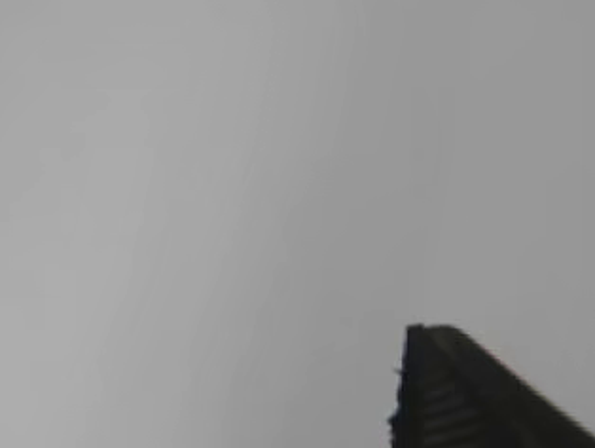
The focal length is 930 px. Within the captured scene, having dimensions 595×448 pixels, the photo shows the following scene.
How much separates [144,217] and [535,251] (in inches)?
7.36

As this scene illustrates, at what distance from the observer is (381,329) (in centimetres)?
43.9

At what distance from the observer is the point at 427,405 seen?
0.113 m

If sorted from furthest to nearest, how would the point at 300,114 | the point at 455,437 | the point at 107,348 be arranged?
the point at 300,114 → the point at 107,348 → the point at 455,437

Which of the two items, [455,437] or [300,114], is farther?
[300,114]

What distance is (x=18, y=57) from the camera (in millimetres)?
439

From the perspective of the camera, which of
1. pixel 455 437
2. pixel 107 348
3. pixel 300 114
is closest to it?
pixel 455 437

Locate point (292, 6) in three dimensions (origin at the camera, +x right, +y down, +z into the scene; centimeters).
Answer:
(-0.3, -11.0, 47.4)

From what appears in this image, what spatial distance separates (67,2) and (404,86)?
0.569ft

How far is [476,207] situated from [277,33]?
0.130m

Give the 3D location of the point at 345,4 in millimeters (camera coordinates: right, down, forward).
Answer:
(24, -112, 479)

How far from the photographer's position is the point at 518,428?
9.5 centimetres

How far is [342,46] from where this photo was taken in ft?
1.552

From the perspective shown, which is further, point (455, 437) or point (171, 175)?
point (171, 175)

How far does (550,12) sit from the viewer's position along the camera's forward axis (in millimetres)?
499

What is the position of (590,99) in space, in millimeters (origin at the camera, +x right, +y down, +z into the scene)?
(145, -63, 489)

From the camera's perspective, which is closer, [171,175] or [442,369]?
[442,369]

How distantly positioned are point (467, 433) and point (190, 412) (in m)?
0.325

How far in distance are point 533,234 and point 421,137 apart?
0.230 feet

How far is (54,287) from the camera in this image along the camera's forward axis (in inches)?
16.36

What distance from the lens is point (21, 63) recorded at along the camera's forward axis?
439 millimetres

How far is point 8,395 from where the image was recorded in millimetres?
400
